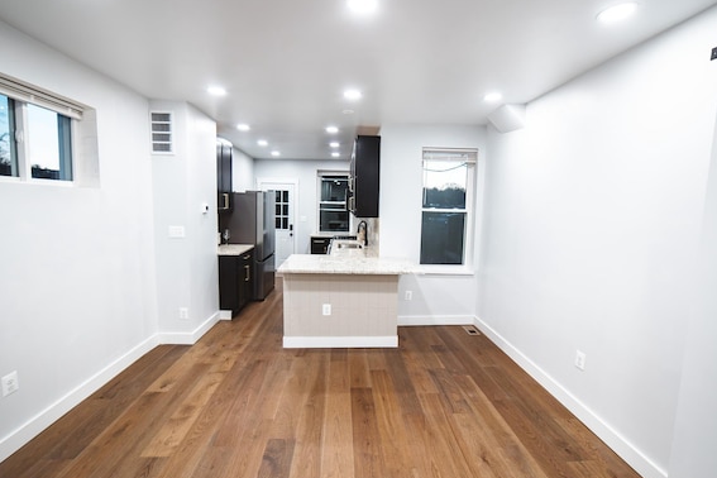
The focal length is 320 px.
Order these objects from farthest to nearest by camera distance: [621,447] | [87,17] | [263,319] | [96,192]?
[263,319]
[96,192]
[621,447]
[87,17]

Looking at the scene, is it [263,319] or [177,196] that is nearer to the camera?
[177,196]

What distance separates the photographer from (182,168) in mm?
3185

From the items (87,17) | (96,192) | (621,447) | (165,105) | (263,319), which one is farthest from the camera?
(263,319)

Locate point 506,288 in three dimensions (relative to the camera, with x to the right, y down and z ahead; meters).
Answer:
(1.57, 0.54, 3.49)

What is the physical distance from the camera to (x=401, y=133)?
3938 millimetres

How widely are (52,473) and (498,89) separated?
4.00 m

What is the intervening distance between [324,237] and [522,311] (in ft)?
13.8

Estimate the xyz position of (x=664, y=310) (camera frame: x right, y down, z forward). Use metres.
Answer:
(1.68, 0.39, 1.84)

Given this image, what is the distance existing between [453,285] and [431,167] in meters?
1.55

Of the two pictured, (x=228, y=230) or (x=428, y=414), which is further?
(x=228, y=230)

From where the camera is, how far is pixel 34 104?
6.66 feet

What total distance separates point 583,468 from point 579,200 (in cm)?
175

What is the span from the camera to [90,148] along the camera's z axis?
244 centimetres

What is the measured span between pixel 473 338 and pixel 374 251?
5.36ft

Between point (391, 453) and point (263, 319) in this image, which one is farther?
point (263, 319)

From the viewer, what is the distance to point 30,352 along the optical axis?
1.91 metres

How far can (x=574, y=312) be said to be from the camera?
8.23 ft

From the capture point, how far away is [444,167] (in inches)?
166

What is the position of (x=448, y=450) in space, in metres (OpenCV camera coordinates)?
(0.55, 1.31, 1.99)

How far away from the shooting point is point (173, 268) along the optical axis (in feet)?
10.7

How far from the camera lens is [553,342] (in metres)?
2.74

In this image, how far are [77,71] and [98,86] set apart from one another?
0.19 m
